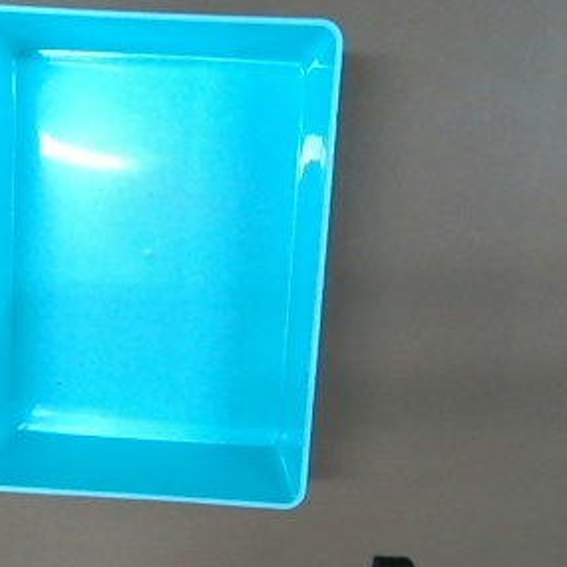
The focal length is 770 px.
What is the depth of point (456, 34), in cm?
57.1
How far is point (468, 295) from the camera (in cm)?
60.2
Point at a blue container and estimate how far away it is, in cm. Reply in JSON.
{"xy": [156, 279], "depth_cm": 60.5}
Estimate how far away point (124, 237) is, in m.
0.601
